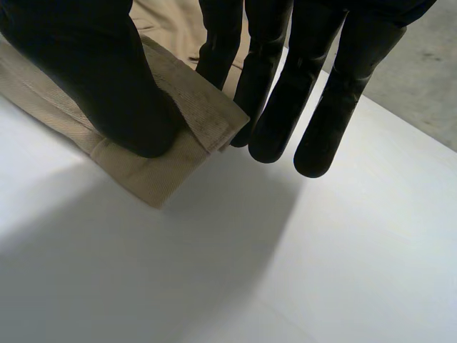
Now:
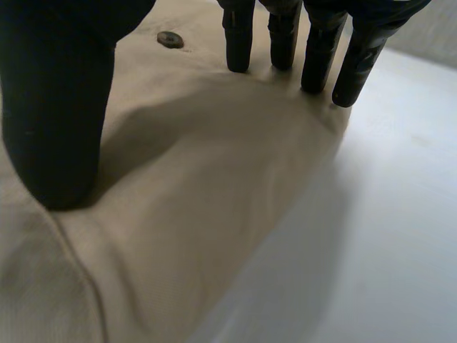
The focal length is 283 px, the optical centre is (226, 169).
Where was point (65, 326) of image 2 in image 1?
out of view
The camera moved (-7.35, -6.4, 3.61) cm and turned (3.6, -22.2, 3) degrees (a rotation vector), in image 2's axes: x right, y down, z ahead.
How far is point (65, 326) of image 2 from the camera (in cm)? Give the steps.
Same point in image 1: out of view, so can't triangulate
Depth ≈ 13.2 cm
